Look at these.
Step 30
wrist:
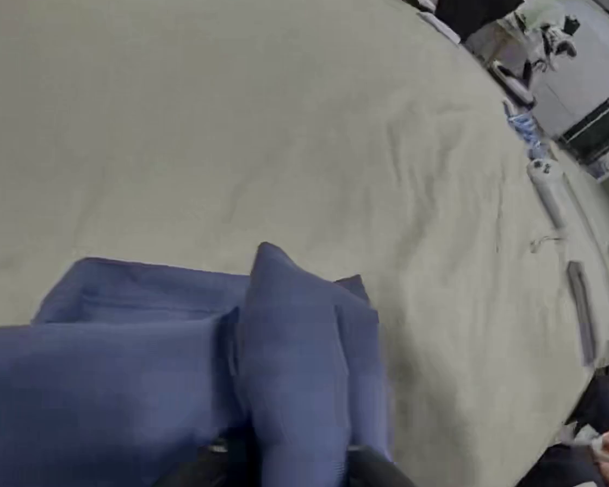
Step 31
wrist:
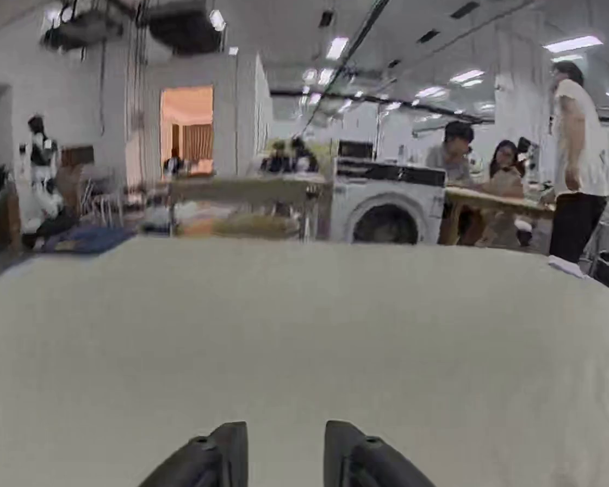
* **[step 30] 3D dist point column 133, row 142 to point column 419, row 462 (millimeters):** 265
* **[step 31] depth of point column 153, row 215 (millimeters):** 3484
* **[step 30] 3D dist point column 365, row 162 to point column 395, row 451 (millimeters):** 207
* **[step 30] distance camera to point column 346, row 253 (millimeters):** 193
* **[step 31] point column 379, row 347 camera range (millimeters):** 424
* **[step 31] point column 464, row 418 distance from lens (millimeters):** 281
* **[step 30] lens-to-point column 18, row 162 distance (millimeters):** 128
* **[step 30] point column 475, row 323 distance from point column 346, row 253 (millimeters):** 130
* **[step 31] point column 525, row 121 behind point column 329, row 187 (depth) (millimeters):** 3769
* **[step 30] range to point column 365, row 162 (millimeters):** 241
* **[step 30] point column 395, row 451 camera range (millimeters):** 149
